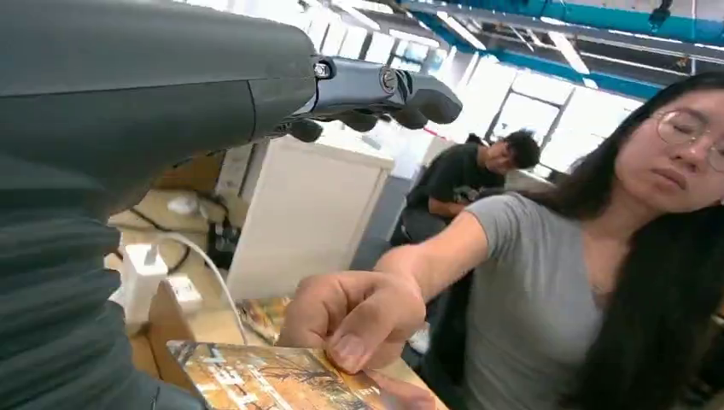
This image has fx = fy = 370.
Camera distance of point (549, 289) (centimetres)? Roughly is fine. Number only.
Answer: 57
Point (566, 278) is how far from the camera (centimetres)? Roughly is fine. Number only.
Answer: 56
Where along the depth axis is point (551, 307), counting from the camera (centimetres)? Roughly is fine. Number only.
Answer: 56
How far from the camera would you say point (382, 166) is (centimetres)? Roughly is fine. Number only.
Answer: 54
How much distance lies between point (382, 166) and point (551, 307), point to point (centimetres)? Roughly is fine. Number only.
Answer: 34
Now find how far point (549, 289) is from point (566, 278). (in centimetres) Roughly is fine. Number only.
Answer: 3
